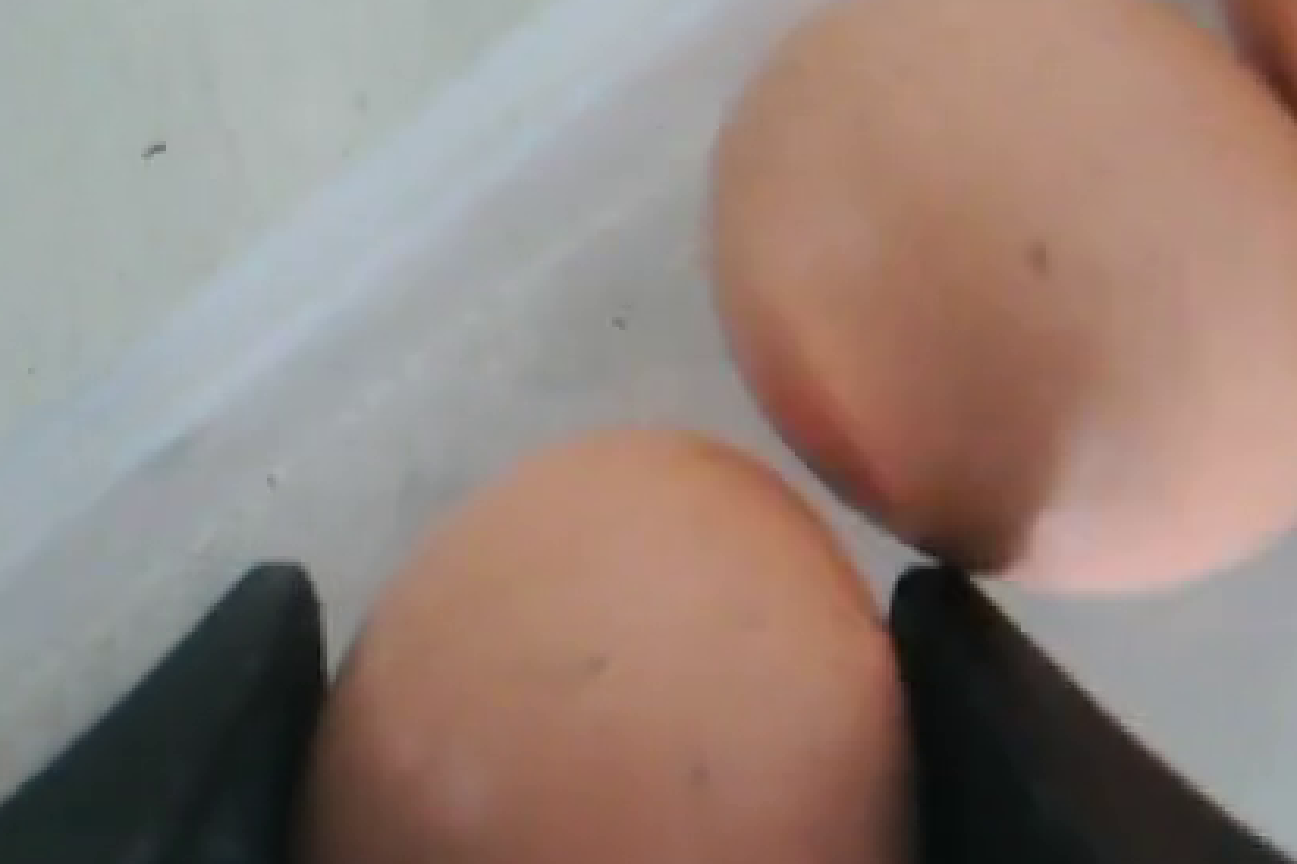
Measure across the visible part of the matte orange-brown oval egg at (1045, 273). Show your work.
Real size ≈ 4.3 cm
Opposite edges: (836, 483), (1247, 72)
Apparent size = sqrt((1247 - 836)^2 + (483 - 72)^2) = 581 px
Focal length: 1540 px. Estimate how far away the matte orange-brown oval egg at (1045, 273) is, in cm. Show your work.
Distance = focal length * real size / apparent size = 1540 * 4.3 / 581 = 11.4 cm
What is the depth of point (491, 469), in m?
0.154
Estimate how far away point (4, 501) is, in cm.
15.7
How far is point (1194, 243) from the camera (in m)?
0.107
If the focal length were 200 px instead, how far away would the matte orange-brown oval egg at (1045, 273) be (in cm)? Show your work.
Distance = focal length * real size / apparent size = 200 * 4.3 / 581 = 1.5 cm
